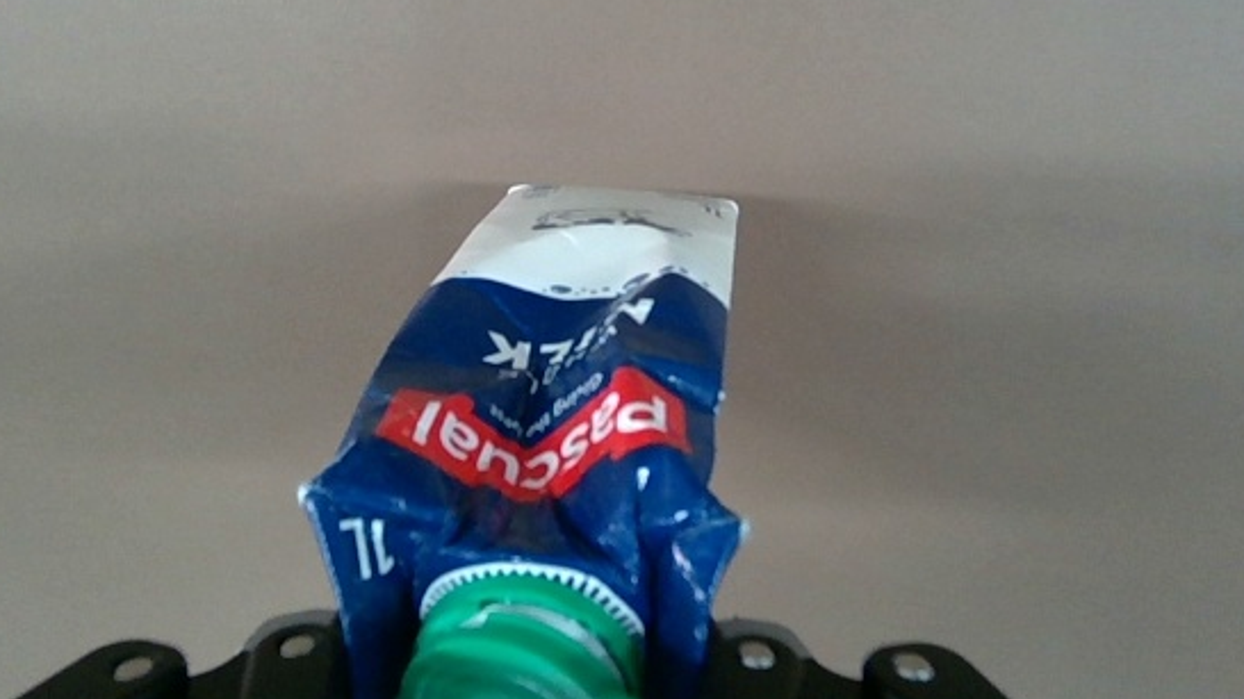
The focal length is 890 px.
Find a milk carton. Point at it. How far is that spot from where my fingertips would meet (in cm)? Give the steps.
Where the fingertips would meet: pixel (537, 579), depth ≈ 16.4 cm
Milk carton: pixel (543, 436), depth ≈ 12.3 cm
Forward = object depth - fingertip depth = 12.3 - 16.4 = -4.1 cm
Right of the fingertips ≈ 0.4 cm
Down from the fingertips ≈ -3.5 cm
Straight-line distance = sqrt(forward^2 + right^2 + down^2) = sqrt((-4.1)^2 + 0.4^2 + (-3.5)^2) = 5.4 cm
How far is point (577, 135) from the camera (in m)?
0.347
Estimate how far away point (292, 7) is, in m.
0.341
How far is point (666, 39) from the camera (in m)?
0.334
